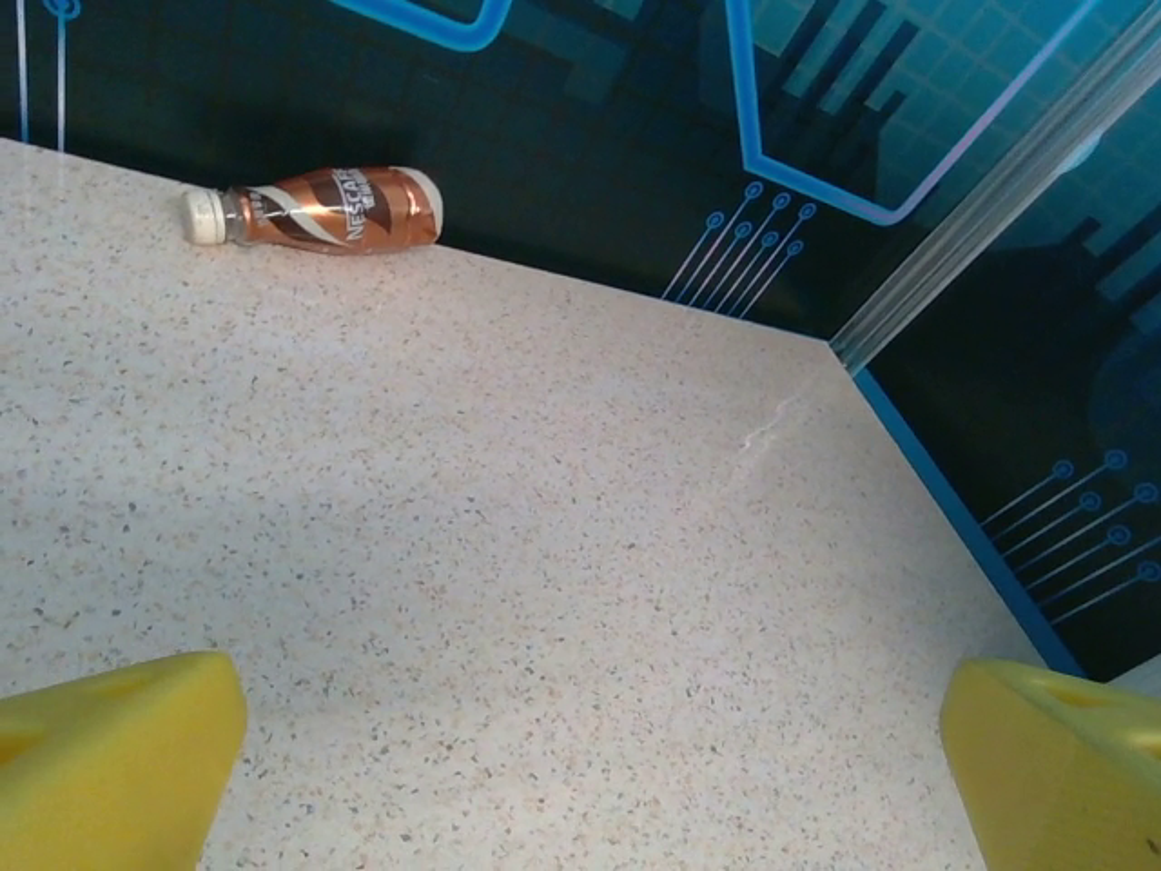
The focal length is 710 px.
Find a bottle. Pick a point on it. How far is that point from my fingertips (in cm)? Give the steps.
Where the fingertips would meet: at (590, 694), depth ≈ 9.3 cm
Bottle: at (389, 207), depth ≈ 48.0 cm
Ahead = object depth - fingertip depth = 48.0 - 9.3 = 38.7 cm
Right of the fingertips ≈ -13.2 cm
Down from the fingertips ≈ -18.9 cm
Distance = sqrt(ahead^2 + right^2 + down^2) = sqrt(38.7^2 + (-13.2)^2 + (-18.9)^2) = 45.0 cm
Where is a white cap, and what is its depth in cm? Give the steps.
Location: (204, 218)
Edges: (204, 189), (204, 244)
Size in pixels = 244 - 189 = 55 px
Physical size ≈ 3.2 cm
Depth = focal length * physical size / size in pixels = 710 * 3.2 / 55 = 41.3 cm
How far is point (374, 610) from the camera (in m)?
0.339
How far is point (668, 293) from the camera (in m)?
0.717
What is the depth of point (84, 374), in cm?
34.7
